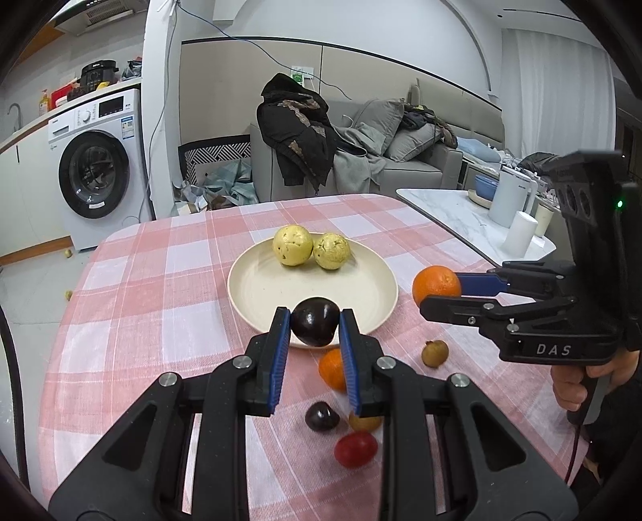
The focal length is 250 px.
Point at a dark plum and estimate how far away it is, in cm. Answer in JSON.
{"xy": [315, 317], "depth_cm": 11.4}
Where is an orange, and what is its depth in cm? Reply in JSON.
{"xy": [435, 279], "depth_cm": 15.8}
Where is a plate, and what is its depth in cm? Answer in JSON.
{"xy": [261, 284], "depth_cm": 29.9}
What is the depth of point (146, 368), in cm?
18.0
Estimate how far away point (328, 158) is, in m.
1.123
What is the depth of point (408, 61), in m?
1.754
